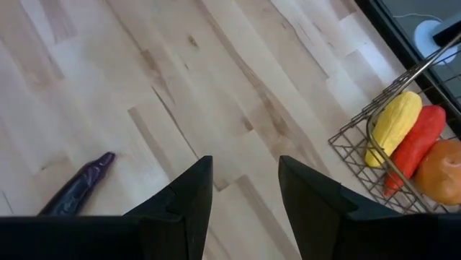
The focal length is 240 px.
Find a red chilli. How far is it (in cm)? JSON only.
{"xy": [416, 141], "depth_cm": 32.5}
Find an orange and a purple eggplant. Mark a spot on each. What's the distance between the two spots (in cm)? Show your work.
Orange: at (440, 171), depth ≈ 29.8 cm
Purple eggplant: at (78, 185), depth ≈ 25.9 cm
Difference in the image plane ≈ 43.9 cm
Depth difference = 29.8 − 25.9 = 3.9 cm
Distance = √(difference in the image plane² + depth difference²) = √(43.9² + 3.9²) = 44.1 cm
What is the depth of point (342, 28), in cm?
37.8
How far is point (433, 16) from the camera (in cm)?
145.6
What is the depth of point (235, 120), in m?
0.325
